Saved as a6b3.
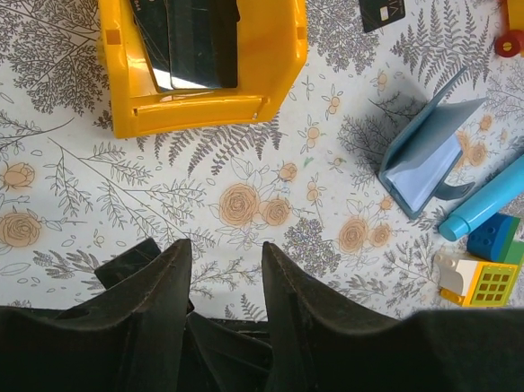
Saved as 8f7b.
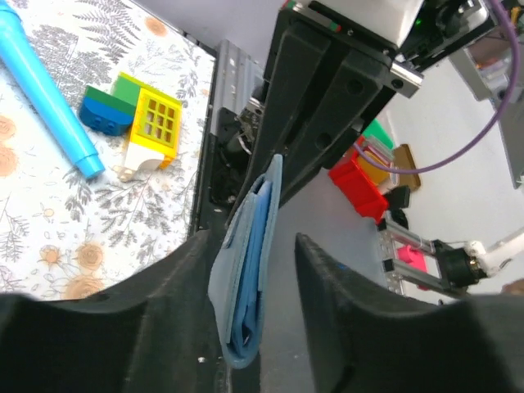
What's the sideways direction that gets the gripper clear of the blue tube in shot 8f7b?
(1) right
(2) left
1
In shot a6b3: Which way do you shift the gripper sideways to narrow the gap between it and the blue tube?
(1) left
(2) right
2
